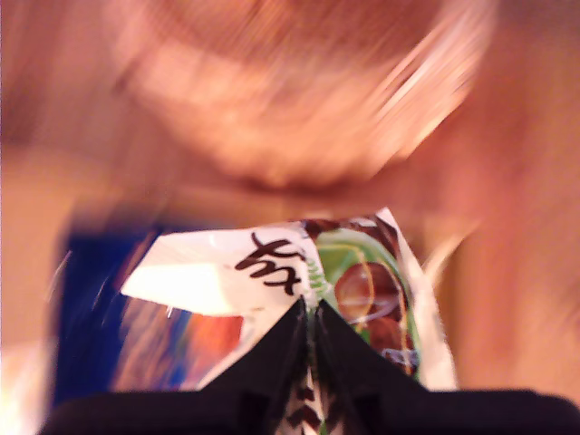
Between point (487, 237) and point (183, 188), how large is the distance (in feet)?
0.786

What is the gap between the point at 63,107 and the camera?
371mm

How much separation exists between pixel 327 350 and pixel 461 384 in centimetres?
23.5

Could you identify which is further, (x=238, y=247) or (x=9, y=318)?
(x=9, y=318)

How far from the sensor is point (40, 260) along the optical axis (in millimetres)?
284

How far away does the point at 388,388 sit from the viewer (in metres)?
0.079

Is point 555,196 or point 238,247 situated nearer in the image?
point 238,247

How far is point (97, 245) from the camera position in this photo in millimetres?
275

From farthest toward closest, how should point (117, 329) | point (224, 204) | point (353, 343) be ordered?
1. point (224, 204)
2. point (117, 329)
3. point (353, 343)

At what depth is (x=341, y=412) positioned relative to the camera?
0.088 m

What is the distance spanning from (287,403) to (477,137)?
11.22 inches

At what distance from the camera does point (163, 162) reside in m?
0.348

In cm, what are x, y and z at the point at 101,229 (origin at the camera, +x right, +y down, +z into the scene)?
(-13.2, 0.5, 27.8)

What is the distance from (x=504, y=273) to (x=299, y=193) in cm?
16.2

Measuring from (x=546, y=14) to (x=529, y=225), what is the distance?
0.556ft

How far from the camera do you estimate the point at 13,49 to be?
1.283 ft

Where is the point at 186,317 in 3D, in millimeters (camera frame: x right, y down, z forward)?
(-68, 59, 255)

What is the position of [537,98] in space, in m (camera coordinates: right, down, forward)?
(0.184, -0.094, 0.313)

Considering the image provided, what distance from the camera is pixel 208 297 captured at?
146mm

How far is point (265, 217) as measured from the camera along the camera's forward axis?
0.327m

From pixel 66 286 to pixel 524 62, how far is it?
0.372 metres

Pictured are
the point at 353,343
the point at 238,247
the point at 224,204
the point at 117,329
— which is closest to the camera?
the point at 353,343
